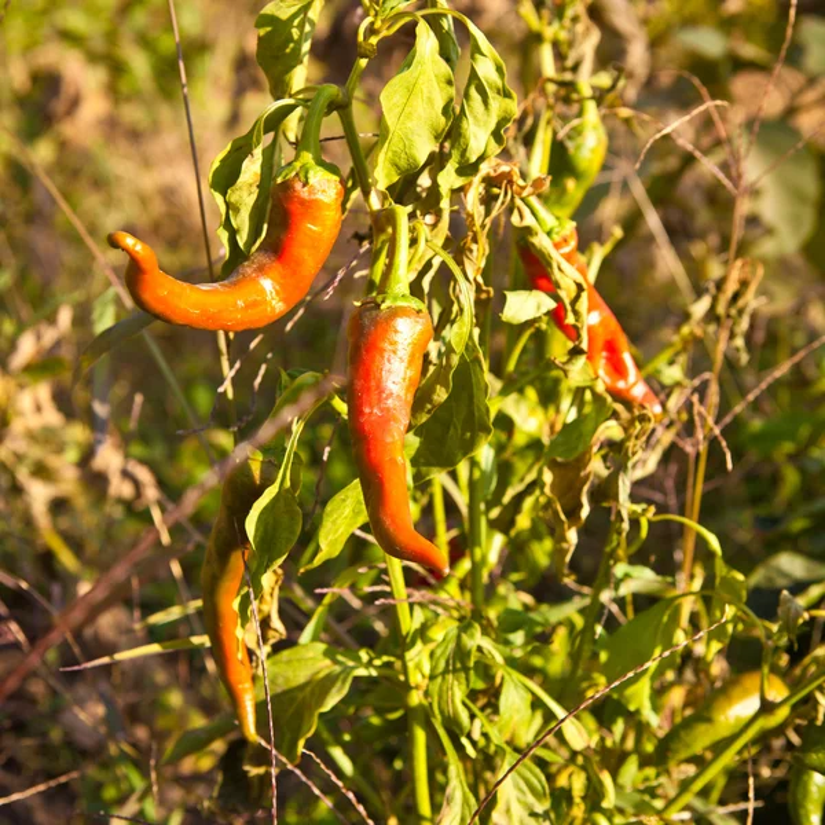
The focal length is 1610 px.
distance from camera to the green stem @ column 591, row 615:
30.2 in
the twig @ column 583, row 707 depth value:
26.8 in
range to the green leaf @ column 249, row 184:
26.1 in
the surface at column 472, row 365 depth:
25.5 in
